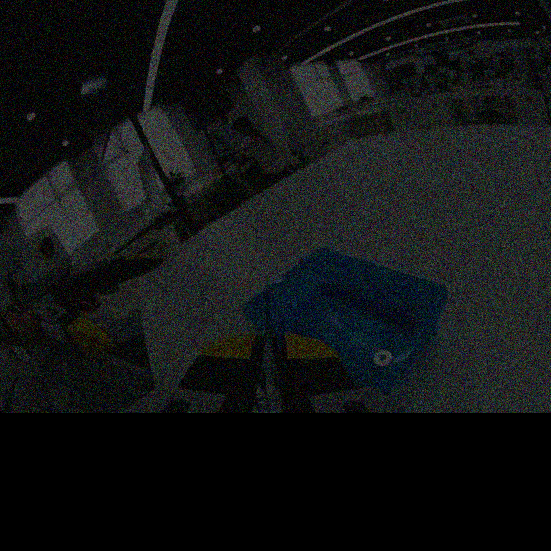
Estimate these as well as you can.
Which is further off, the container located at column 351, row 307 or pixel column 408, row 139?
pixel column 408, row 139
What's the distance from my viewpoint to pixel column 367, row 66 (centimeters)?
approx. 536.7 centimeters
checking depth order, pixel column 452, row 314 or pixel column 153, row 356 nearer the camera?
pixel column 452, row 314
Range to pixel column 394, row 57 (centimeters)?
approx. 441.5 centimeters
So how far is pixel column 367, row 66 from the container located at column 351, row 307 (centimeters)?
approx. 708.8 centimeters
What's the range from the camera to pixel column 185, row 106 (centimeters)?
approx. 192.9 centimeters
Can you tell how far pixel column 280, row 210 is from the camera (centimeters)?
approx. 61.9 centimeters
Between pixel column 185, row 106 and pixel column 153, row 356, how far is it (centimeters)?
approx. 214.7 centimeters
